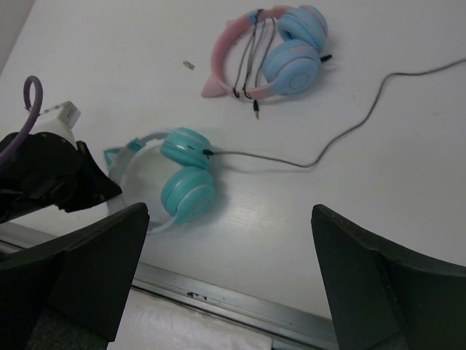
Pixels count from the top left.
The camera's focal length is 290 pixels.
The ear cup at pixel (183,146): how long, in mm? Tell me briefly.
The longest measurement of the ear cup at pixel (183,146) is around 75 millimetres.
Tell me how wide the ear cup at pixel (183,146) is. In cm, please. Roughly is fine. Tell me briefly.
The real-world width of the ear cup at pixel (183,146) is close to 5 centimetres.
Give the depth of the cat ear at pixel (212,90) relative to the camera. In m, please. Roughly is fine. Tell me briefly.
In camera coordinates, the cat ear at pixel (212,90) has a depth of 0.52 metres.
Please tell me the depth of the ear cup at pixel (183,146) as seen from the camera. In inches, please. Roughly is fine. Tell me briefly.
From the viewpoint of this photo, the ear cup at pixel (183,146) is 17 inches away.
